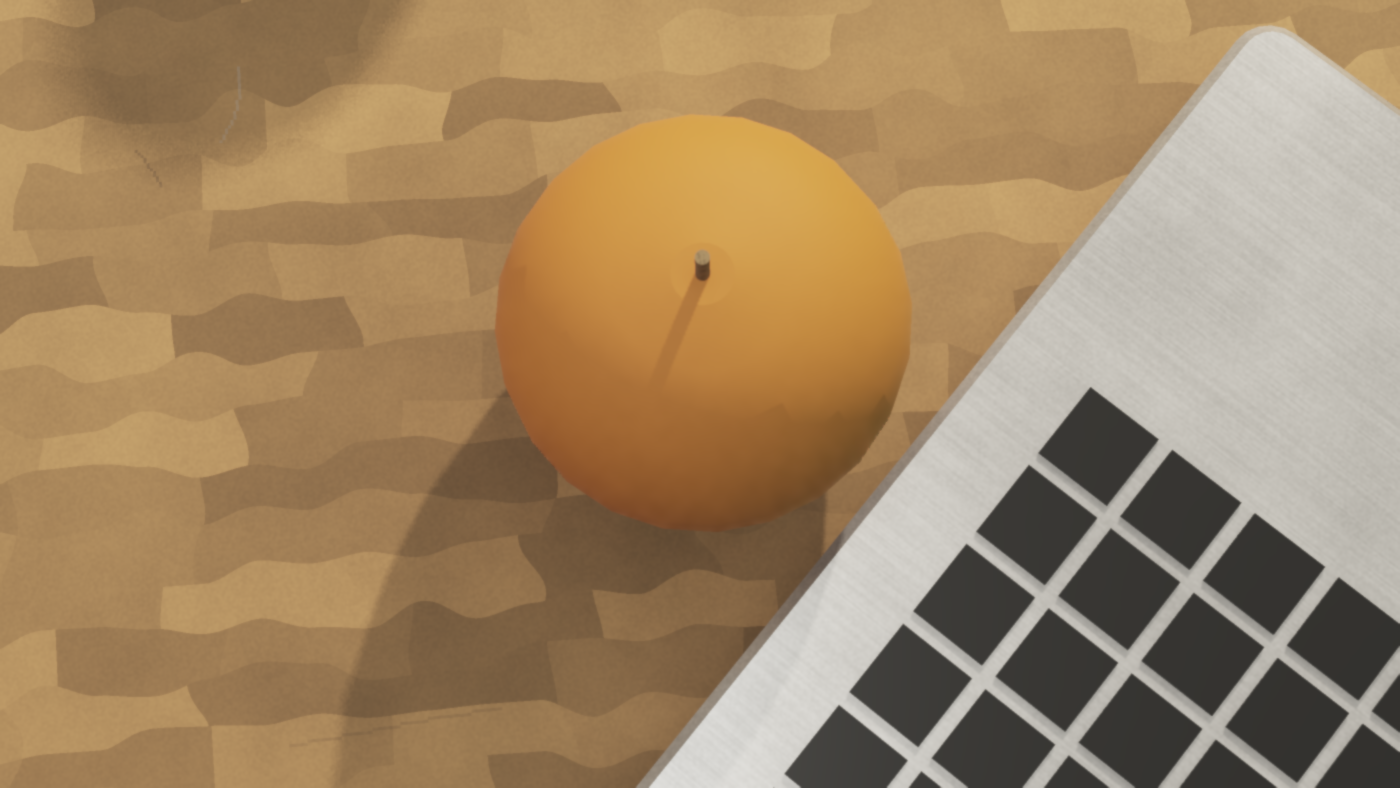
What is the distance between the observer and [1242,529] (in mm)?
424

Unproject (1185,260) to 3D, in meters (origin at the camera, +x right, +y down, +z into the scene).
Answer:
(0.092, -0.025, 0.436)

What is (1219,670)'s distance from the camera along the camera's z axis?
41.9 centimetres

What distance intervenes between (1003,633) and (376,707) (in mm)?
118

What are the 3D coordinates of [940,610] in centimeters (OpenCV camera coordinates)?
(4.4, 4.0, 42.1)

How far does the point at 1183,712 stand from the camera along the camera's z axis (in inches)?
16.46

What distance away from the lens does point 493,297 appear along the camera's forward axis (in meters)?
0.448

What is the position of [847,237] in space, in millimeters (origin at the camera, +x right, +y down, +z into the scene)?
(25, -26, 388)

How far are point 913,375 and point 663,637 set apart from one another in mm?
70

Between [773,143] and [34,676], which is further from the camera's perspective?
[34,676]

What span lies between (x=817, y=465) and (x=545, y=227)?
0.202 feet

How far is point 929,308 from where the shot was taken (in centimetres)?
44.7

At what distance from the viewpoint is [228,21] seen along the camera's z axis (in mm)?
460

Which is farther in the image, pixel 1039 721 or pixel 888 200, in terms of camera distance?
pixel 888 200

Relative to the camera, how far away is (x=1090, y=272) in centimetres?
43.6

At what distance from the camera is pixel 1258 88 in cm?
44.3

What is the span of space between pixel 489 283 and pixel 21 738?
0.123m

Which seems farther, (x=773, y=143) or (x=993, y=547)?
(x=993, y=547)

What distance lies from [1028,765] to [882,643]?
0.034 meters

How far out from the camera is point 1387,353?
1.417 feet

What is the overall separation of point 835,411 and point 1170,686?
0.286ft
